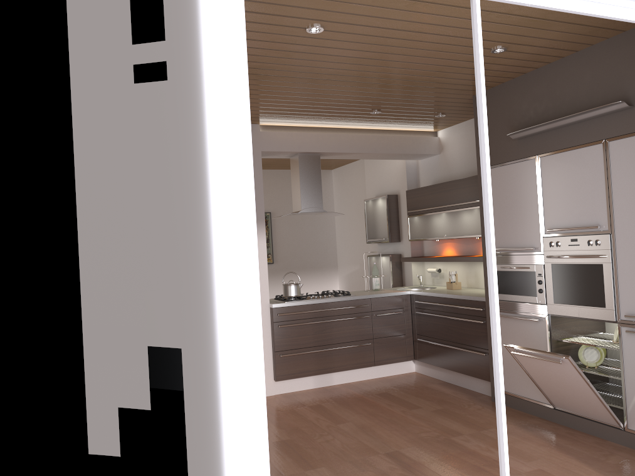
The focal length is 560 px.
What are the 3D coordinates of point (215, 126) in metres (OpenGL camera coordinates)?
(-0.34, 0.37, -1.87)

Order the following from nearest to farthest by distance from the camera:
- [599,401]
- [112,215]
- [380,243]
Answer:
[112,215] < [599,401] < [380,243]

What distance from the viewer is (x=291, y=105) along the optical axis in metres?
4.90

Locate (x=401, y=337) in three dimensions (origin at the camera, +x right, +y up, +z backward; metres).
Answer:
(0.91, -1.07, -6.01)

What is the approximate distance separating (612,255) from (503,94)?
1.62 m

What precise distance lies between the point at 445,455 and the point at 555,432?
916mm

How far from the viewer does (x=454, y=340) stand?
5.40 metres

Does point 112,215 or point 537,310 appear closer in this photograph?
point 112,215

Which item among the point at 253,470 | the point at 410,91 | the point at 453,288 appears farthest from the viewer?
the point at 453,288

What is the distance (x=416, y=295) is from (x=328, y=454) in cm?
250

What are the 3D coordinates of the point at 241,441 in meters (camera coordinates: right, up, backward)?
(-0.26, -0.68, -1.86)

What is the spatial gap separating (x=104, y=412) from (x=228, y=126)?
996 millimetres

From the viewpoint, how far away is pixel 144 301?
5.76 feet

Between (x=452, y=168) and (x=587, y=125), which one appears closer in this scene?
(x=587, y=125)

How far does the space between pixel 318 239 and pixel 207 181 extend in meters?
7.11

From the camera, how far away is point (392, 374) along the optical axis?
604 cm

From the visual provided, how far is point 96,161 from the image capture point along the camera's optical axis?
1.72 metres

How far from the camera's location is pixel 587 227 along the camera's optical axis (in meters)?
3.85

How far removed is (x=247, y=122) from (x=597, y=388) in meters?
3.70

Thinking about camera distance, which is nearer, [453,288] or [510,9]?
[510,9]

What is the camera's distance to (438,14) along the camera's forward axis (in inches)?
123

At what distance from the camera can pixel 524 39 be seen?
3.60 metres

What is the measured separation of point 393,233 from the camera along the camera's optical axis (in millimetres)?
6954
